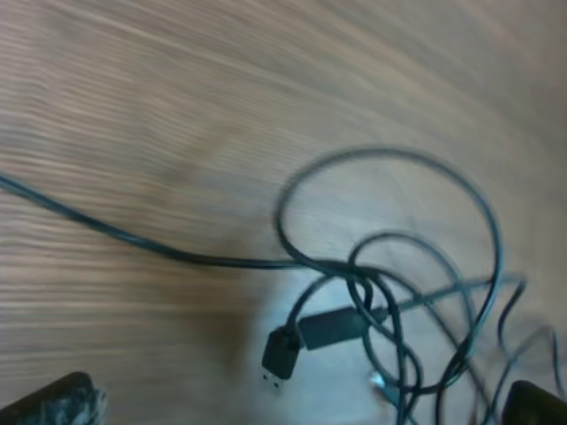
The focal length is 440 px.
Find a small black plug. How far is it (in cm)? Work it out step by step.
Location: (282, 344)
Edges: (270, 383), (289, 328)
Span in pixels = √((289 - 270)² + (383 - 328)²) = 58 px
Real span ≈ 2.8 cm
Distance = focal length · real span / span in pixels = 440 · 2.8 / 58 = 21.2 cm
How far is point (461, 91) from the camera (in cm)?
29.6
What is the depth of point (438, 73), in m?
0.28
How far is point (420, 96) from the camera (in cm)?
27.0
